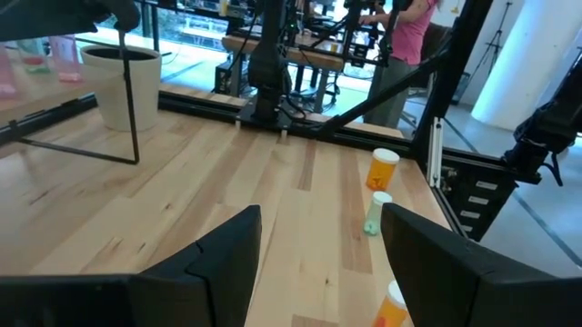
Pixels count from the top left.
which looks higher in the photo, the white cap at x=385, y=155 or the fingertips The white cap at x=385, y=155 is higher in the photo.
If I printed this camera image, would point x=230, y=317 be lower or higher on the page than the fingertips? In the camera image, point x=230, y=317 appears lower than the fingertips.
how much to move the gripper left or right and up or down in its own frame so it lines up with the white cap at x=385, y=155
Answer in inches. To center the white cap at x=385, y=155 on the tool axis, the gripper moves 5.8 inches to the right and 4.0 inches down.
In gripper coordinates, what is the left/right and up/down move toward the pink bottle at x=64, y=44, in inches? Shift 10.5 inches to the left and 2.9 inches up.
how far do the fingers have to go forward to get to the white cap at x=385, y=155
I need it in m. Still 0.391 meters.
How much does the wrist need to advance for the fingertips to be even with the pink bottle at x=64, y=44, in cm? 25.5 centimeters more.
